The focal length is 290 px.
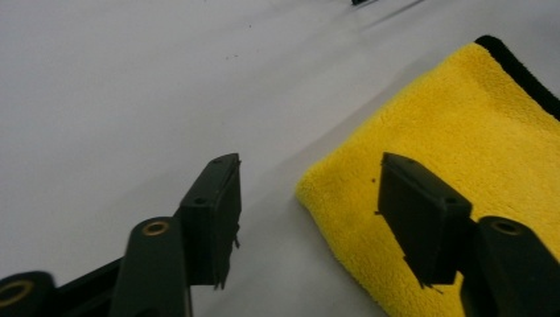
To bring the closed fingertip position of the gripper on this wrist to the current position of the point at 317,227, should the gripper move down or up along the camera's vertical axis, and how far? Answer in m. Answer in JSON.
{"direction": "down", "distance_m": 0.026}

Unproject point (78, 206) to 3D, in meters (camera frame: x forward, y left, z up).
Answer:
(0.128, 0.090, -0.022)

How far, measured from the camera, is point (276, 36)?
0.195 metres

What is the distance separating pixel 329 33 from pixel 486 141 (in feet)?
0.395

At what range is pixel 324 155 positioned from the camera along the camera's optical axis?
0.499 ft

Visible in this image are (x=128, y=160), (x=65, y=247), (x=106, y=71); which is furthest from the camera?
(x=106, y=71)

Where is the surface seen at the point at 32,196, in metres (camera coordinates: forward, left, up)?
(0.128, 0.111, -0.017)

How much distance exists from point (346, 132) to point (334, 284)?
0.263 ft

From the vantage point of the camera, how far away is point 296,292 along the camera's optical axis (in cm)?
11.9

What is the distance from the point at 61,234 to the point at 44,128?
0.060 meters

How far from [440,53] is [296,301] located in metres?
0.192

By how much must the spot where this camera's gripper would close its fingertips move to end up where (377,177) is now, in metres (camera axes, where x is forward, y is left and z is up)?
(0.001, -0.028, -0.001)

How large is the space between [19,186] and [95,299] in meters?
0.106

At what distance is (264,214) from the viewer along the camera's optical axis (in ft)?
0.438

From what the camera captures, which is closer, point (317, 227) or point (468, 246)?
point (468, 246)

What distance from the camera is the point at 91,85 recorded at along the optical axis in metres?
0.161

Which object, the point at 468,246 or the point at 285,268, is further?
the point at 285,268

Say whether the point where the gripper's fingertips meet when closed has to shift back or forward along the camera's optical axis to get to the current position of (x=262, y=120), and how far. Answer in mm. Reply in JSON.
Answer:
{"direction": "forward", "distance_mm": 47}

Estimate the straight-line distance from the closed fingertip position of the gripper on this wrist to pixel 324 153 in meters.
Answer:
0.043

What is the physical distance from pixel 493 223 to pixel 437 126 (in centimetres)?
11.0

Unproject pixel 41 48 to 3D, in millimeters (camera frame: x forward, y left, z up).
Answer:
(171, 143, 66)

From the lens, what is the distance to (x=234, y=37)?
0.190m

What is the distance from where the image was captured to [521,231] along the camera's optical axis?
62 millimetres

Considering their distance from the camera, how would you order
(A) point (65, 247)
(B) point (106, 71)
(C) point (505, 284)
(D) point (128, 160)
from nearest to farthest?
(C) point (505, 284)
(A) point (65, 247)
(D) point (128, 160)
(B) point (106, 71)

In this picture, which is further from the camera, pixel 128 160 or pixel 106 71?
pixel 106 71

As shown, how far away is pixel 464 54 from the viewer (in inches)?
6.97

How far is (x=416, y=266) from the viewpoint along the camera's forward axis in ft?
0.248
